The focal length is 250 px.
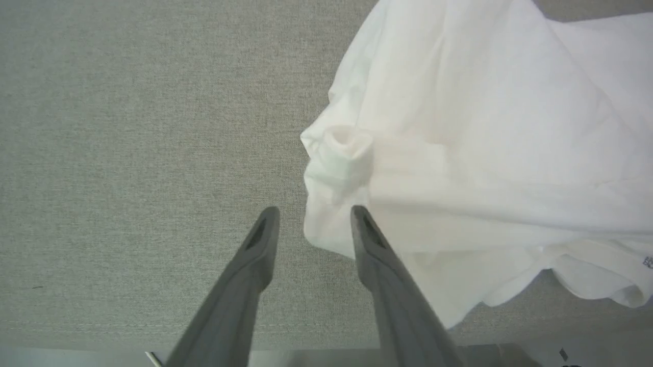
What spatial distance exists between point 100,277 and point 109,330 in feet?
0.12

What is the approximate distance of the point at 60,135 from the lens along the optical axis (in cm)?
17.5

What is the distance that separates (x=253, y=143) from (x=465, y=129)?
131 millimetres

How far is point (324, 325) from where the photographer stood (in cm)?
15.4

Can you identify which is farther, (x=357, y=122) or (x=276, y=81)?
(x=276, y=81)

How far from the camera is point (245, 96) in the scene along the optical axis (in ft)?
0.57

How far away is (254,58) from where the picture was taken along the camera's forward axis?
7.09 inches

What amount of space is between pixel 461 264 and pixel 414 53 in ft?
0.41

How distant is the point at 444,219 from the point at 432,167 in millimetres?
29

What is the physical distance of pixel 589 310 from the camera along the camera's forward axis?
0.15m

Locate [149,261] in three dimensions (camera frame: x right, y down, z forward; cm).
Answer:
(-11.2, 5.4, 15.7)

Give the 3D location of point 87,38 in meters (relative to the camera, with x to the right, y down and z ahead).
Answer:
(-0.187, -0.109, 0.186)

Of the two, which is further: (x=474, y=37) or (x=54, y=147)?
(x=54, y=147)

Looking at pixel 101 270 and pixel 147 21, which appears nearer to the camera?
pixel 101 270

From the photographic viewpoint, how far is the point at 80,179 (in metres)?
0.17

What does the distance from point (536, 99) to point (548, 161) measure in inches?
1.44

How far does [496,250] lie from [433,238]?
0.147ft

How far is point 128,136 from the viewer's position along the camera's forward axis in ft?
0.56

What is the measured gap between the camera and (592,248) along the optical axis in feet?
0.46

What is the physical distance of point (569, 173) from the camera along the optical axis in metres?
0.14

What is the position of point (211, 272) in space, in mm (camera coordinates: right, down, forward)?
(-71, 61, 157)
